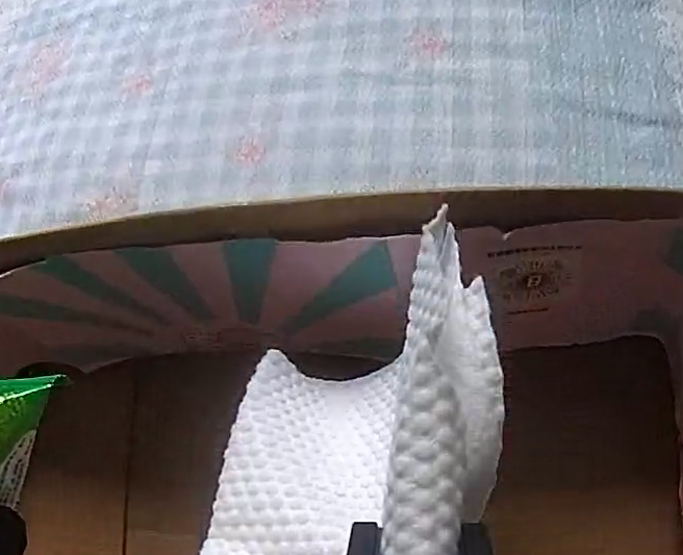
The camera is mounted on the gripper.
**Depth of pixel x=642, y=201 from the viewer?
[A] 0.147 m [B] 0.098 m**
A

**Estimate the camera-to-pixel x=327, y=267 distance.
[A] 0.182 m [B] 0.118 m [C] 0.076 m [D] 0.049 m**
A

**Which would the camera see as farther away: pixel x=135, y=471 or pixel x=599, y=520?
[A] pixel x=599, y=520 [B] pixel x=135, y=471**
B

